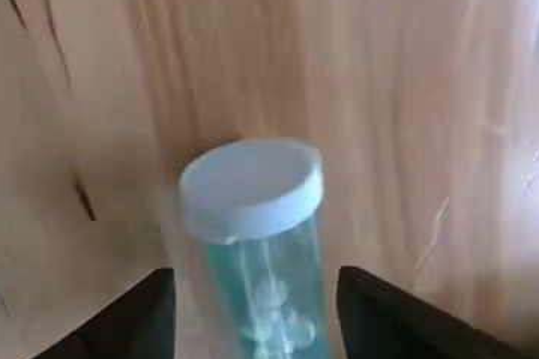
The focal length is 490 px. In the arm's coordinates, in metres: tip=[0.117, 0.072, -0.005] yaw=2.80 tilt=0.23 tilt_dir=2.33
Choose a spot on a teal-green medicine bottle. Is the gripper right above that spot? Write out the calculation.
Teal-green medicine bottle: at (271, 338)
Going straight down, the gripper lands at: (265, 283)
Offset right in the picture ≈ -0.001 m
Offset up in the picture ≈ -0.009 m
Picture right, in the arm's axes = (cos(yaw), sin(yaw)) = (cos(2.80), sin(2.80)) = (-0.942, 0.335)
Picture up, in the arm's axes = (-sin(yaw), cos(yaw)) = (-0.335, -0.942)
Move = offset right * picture right + offset up * picture up = -0.001 * (-0.942, 0.335) + (-0.009) * (-0.335, -0.942) = (0.004, 0.008) m
New position = tip + move = (0.117, 0.072) + (0.004, 0.008) = (0.121, 0.080) m
Length of the move = sqrt(0.004^2 + 0.008^2) = 0.009 m
Lined up (within 0.02 m)? 0.009 < 0.02, so yes
